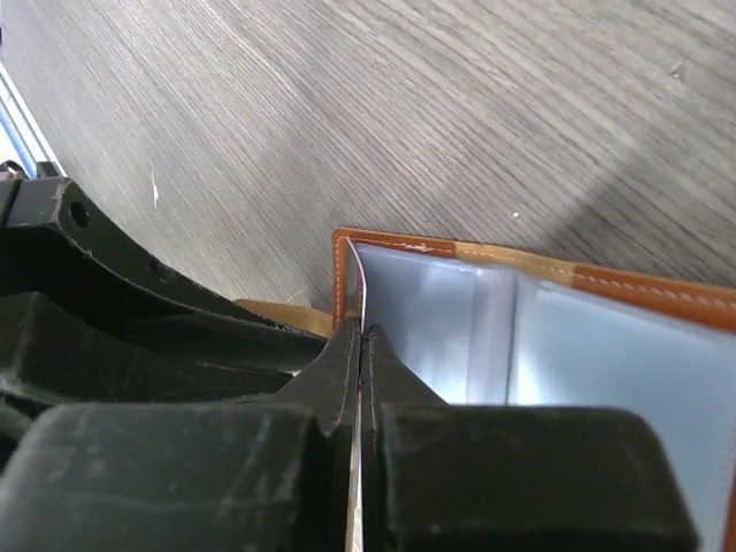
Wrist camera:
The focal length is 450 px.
- what's the real distance pixel column 522, row 309 to pixel column 435, row 163
Roughly is fine.
- 2 inches
- Find the distance between pixel column 308, row 169 and the camera. Roughly is fine.
- 8 inches
- What distance is pixel column 435, row 163 from the camera at? Roughly is fine.
- 6 inches
